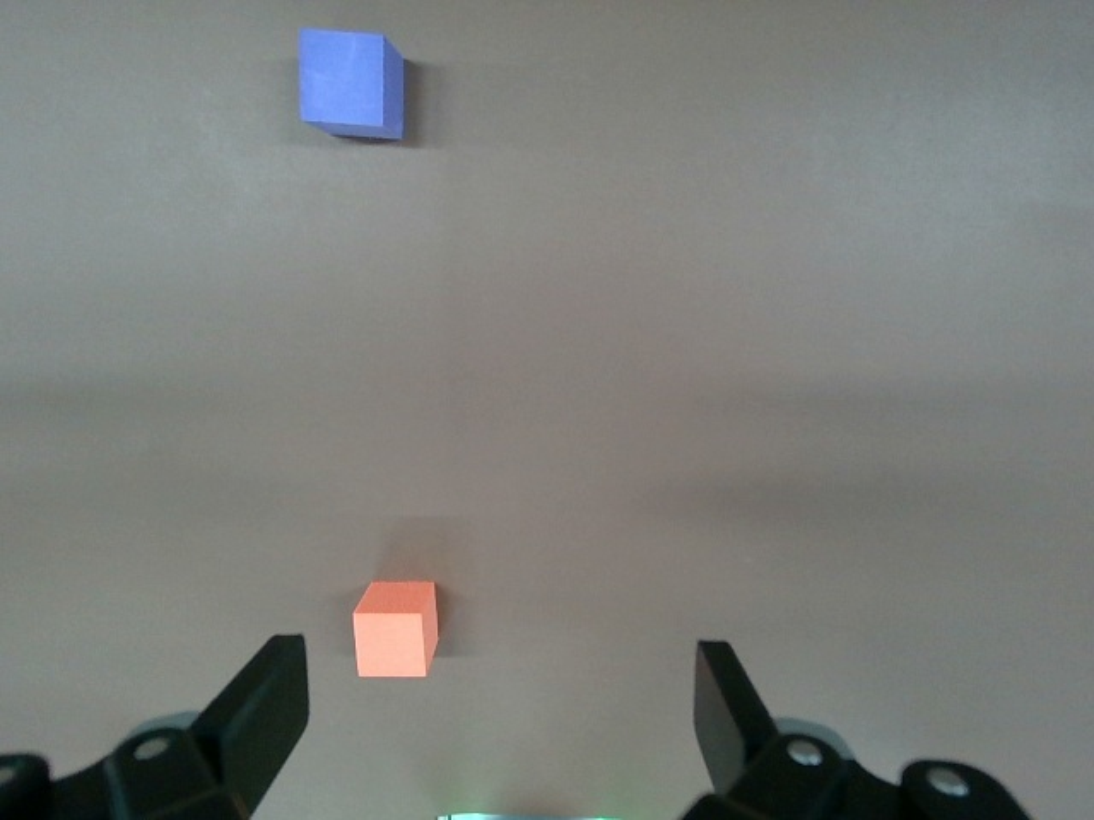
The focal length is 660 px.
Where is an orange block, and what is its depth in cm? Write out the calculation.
Pixel: (397, 627)
Edges: (395, 581), (395, 677)
Span in the image = 677 - 581 = 96 px
Real span ≈ 8.4 cm
Depth = focal length · real span / span in the image = 660 · 8.4 / 96 = 57.8 cm
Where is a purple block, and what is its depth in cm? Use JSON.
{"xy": [352, 82], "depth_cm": 46.0}
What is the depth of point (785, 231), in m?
0.54
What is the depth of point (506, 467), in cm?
59.0
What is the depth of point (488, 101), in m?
0.52
